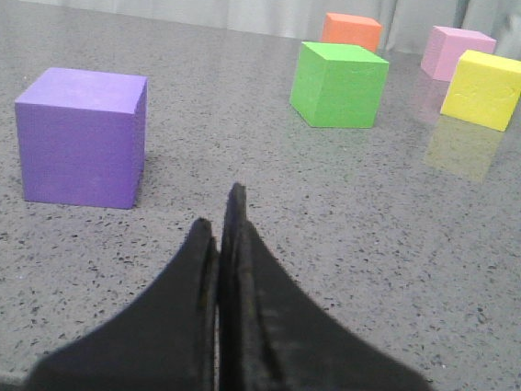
(1) Is it accurate to tell a viewer of this photo that the purple cube at 81,119 sits on the right side of the green cube at 340,78? Answer in JSON.
Solution: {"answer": "no"}
(2) To place a cup beside the purple cube at 81,119 on the side away from the green cube at 340,78, should it go left or right of the purple cube at 81,119 in the image? Answer in JSON.
Solution: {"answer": "left"}
(3) Is `depth(the purple cube at 81,119) - depth(the green cube at 340,78)` positive or negative? Answer in JSON.
Solution: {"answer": "negative"}
(4) Would the purple cube at 81,119 need a longer hook than the green cube at 340,78 to pull it in to the camera? Answer in JSON.
Solution: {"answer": "no"}
